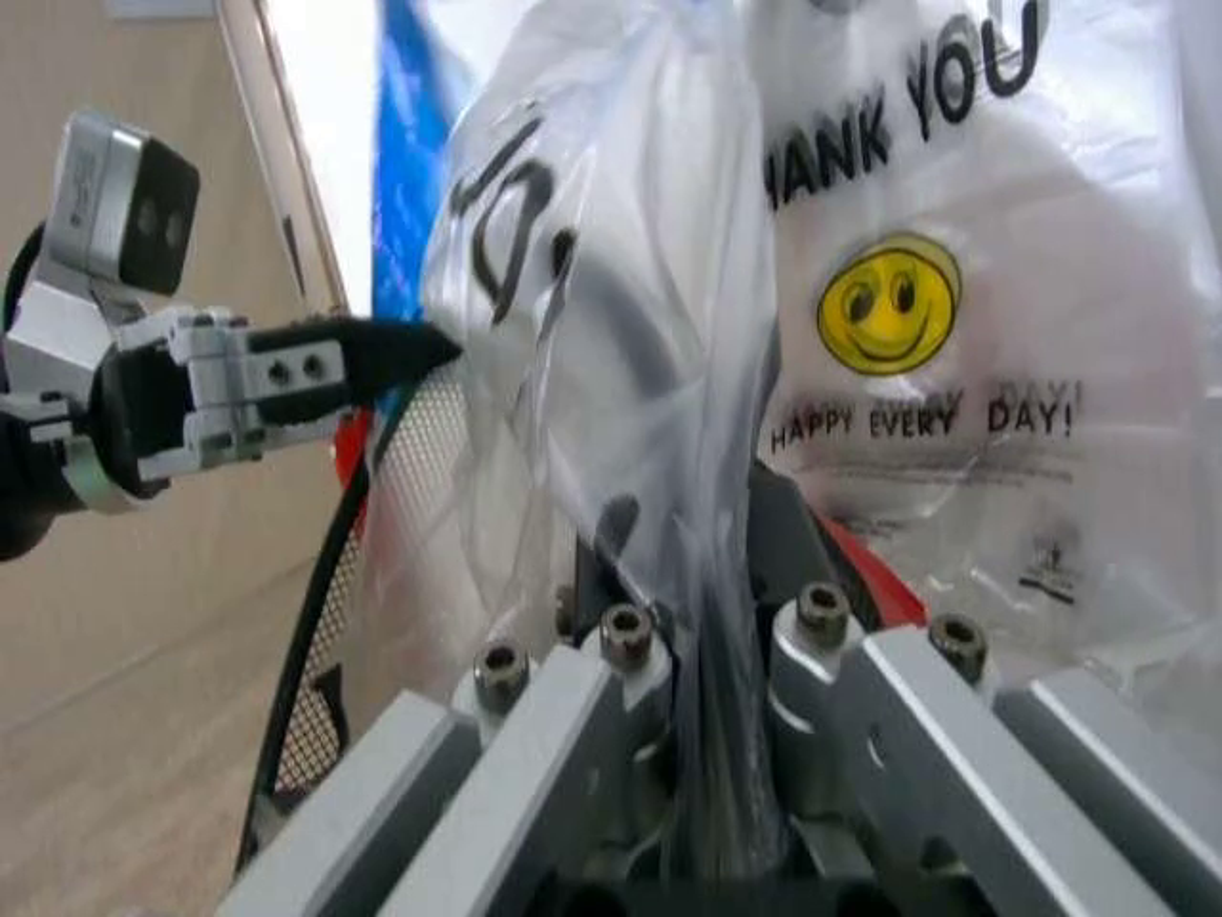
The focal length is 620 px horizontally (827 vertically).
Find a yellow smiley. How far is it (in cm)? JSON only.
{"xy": [888, 306], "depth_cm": 39.8}
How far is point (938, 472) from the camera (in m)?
0.39
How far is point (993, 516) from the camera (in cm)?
36.2
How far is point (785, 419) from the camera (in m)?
0.48
